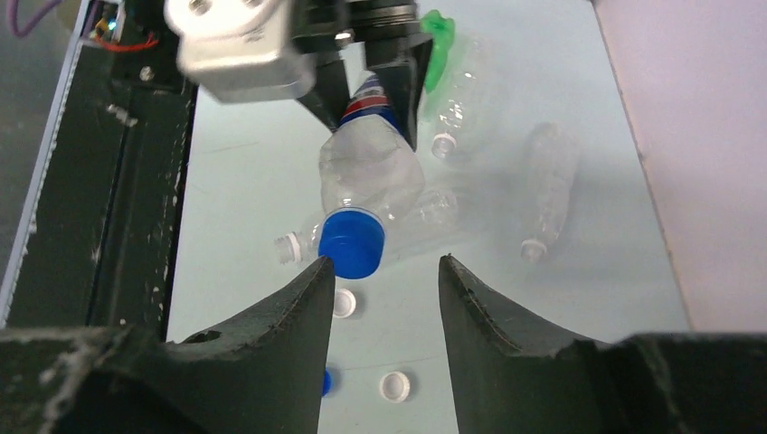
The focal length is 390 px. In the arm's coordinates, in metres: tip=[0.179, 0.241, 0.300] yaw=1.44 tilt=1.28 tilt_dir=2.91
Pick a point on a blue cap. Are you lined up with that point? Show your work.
Blue cap: at (353, 237)
Spot straight below the gripper: (362, 282)
Error right in the image ≈ -0.007 m
Error up in the image ≈ 0.017 m
Image right, in the arm's axes = (cos(yaw), sin(yaw)) = (cos(1.44), sin(1.44)) = (0.130, 0.991)
Image up, in the arm's axes = (-sin(yaw), cos(yaw)) = (-0.991, 0.130)
Move = error right × image right + error up × image up = -0.007 × (0.130, 0.991) + 0.017 × (-0.991, 0.130) = (-0.018, -0.005) m
Goal = tip + move = (0.179, 0.241) + (-0.018, -0.005) = (0.161, 0.236) m
Length of the move = √((-0.018)² + (-0.005)²) = 0.019 m
Lined up (within 0.02 m)? 0.019 < 0.02, so yes
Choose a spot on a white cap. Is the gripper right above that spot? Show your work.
White cap: at (395, 382)
Spot straight below the gripper: (362, 282)
Error right in the image ≈ 0.103 m
Error up in the image ≈ -0.050 m
Image right, in the arm's axes = (cos(yaw), sin(yaw)) = (cos(1.44), sin(1.44)) = (0.130, 0.991)
Image up, in the arm's axes = (-sin(yaw), cos(yaw)) = (-0.991, 0.130)
Move = error right × image right + error up × image up = 0.103 × (0.130, 0.991) + (-0.050) × (-0.991, 0.130) = (0.063, 0.096) m
Goal = tip + move = (0.179, 0.241) + (0.063, 0.096) = (0.242, 0.337) m
Length of the move = √(0.063² + 0.096²) = 0.115 m
Lined up (within 0.02 m)? 0.115 ≥ 0.02, so no
